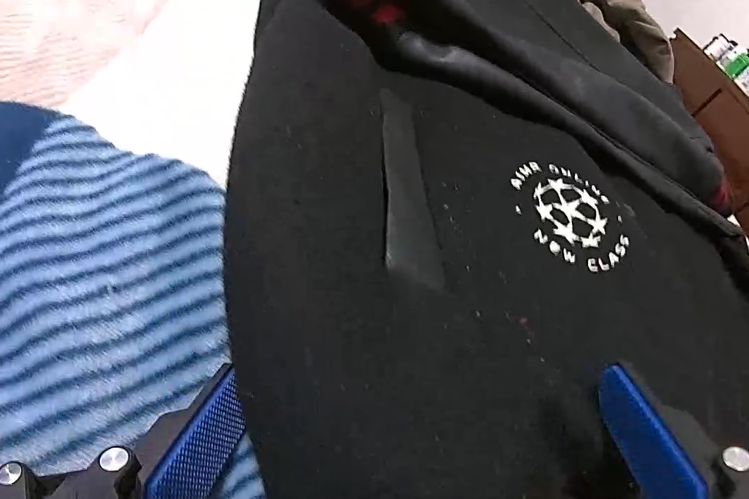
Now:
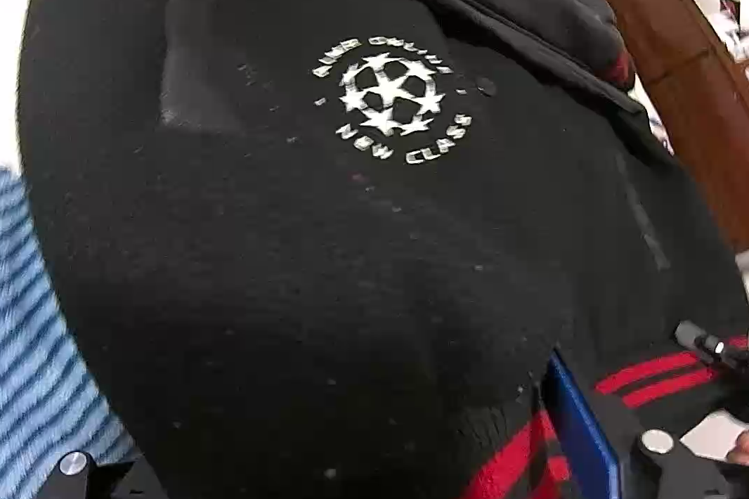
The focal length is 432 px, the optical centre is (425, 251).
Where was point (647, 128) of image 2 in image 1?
[745, 251]
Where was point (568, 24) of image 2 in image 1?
[679, 156]
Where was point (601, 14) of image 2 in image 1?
[702, 144]
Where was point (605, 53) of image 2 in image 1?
[711, 181]
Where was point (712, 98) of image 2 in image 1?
out of view
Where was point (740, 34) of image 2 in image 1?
out of view
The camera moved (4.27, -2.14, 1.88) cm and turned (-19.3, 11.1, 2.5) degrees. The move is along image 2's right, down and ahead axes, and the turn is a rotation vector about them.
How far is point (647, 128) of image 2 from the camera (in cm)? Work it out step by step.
Same point in image 1: (745, 251)
Lens distortion: too large to triangulate
Estimated depth ~ 39.5 cm
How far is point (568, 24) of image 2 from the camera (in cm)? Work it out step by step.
Same point in image 1: (679, 156)
Lens distortion: too large to triangulate
Estimated depth ~ 30.9 cm
